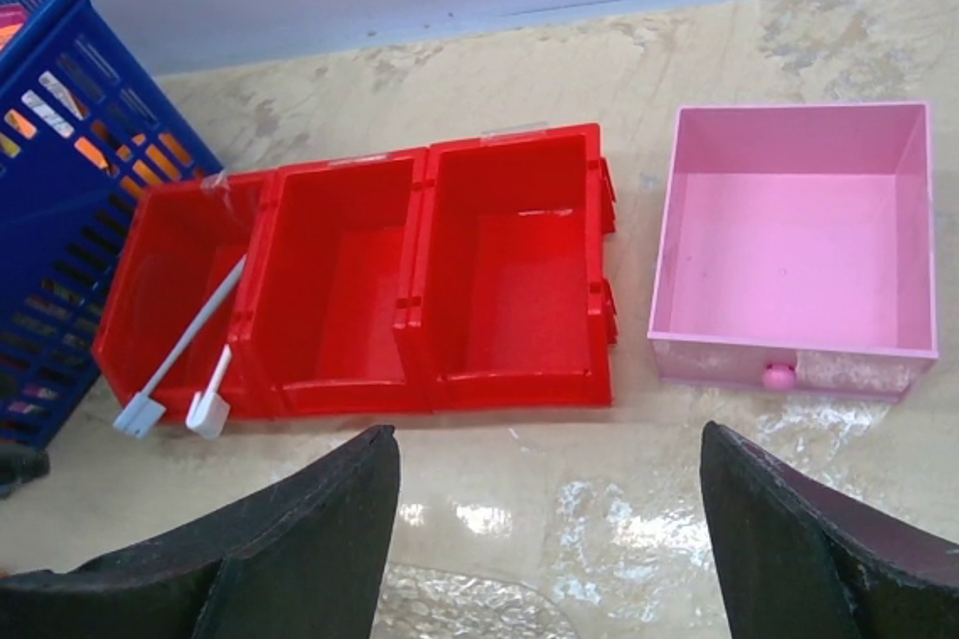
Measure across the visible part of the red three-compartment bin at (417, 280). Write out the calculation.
True span ~ 18.0 cm
Opposite edges: (349, 158), (360, 412)
Span in the image = sqrt((360 - 349)**2 + (412 - 158)**2) = 254 px
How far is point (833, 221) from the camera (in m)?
0.45
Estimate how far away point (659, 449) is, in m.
0.42
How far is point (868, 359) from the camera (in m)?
0.35
